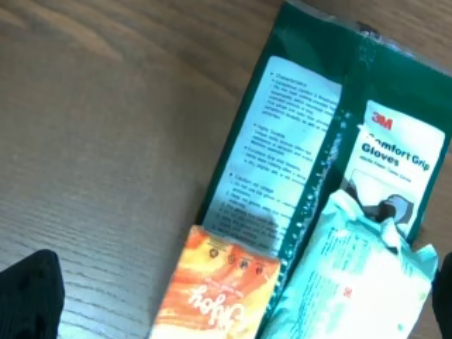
If the gripper were directly over the orange tissue packet near 209,317 but should be over the pale green wipes packet near 356,293, which way should it shift to correct the error, left or right?
Right.

Is the pale green wipes packet near 356,293 the wrong answer to 'which is more to the left in this image, the pale green wipes packet near 356,293 or the orange tissue packet near 209,317?'
Yes.

